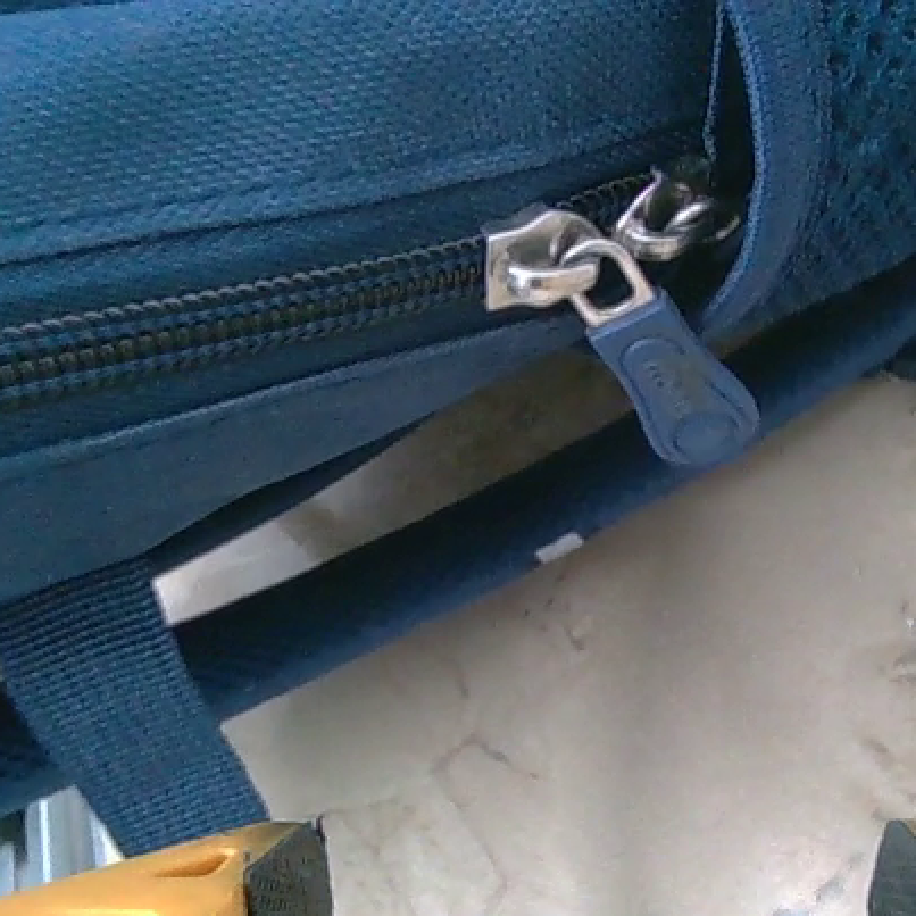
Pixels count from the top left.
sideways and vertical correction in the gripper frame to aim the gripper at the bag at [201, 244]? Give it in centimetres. Left: 4.8 centimeters, then up: 5.6 centimeters
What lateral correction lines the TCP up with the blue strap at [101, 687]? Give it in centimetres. Left: 7.6 centimeters
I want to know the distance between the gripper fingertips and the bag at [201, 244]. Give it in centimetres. 8.5 centimeters
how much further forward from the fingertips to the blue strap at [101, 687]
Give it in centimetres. 4.2 centimeters
